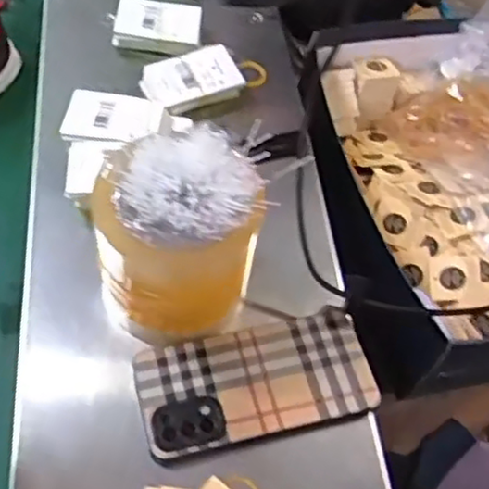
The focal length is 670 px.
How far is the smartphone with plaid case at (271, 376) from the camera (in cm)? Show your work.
Endpoints: (141, 416), (366, 358)
True size ≈ 15.8 cm
Apparent size = √((366 - 141)² + (416 - 358)²) = 232 px
Depth = focal length · true size / apparent size = 670 · 15.8 / 232 = 45.6 cm
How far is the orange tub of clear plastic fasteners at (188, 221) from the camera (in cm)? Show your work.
Endpoints: (176, 131), (176, 342)
True size ≈ 13.7 cm
Apparent size = 342 - 131 = 211 px
Depth = focal length · true size / apparent size = 670 · 13.7 / 211 = 43.5 cm
